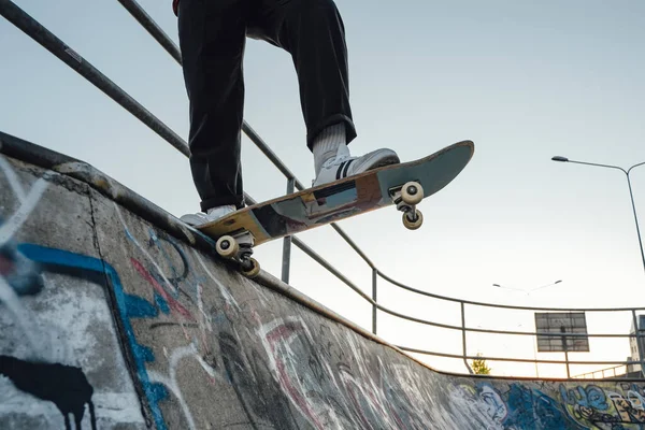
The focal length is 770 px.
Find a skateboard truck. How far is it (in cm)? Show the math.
Location: (409, 203)
Edge pixels: (405, 183), (414, 229)
Span in the image = √((414 - 405)² + (229 - 183)²) = 47 px
Real span ≈ 12.9 cm
Depth = focal length × real span / span in the image = 770 × 12.9 / 47 = 211.3 cm
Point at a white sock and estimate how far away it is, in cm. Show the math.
Location: (328, 144)
Edge pixels: (314, 168), (342, 123)
Span in the image = √((342 - 314)² + (168 - 123)²) = 53 px
Real span ≈ 15.1 cm
Depth = focal length × real span / span in the image = 770 × 15.1 / 53 = 219.4 cm
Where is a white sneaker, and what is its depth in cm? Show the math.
Location: (353, 165)
Edge pixels: (312, 181), (396, 153)
Span in the image = √((396 - 312)² + (181 - 153)²) = 89 px
Real span ≈ 24.2 cm
Depth = focal length × real span / span in the image = 770 × 24.2 / 89 = 209.4 cm
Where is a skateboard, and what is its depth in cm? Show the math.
Location: (338, 203)
Edge pixels: (217, 242), (469, 160)
Span in the image = √((469 - 217)² + (242 - 160)²) = 265 px
Real span ≈ 73.9 cm
Depth = focal length × real span / span in the image = 770 × 73.9 / 265 = 214.7 cm
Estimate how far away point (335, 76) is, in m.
2.20
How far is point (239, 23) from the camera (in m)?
2.35
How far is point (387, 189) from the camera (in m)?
2.13
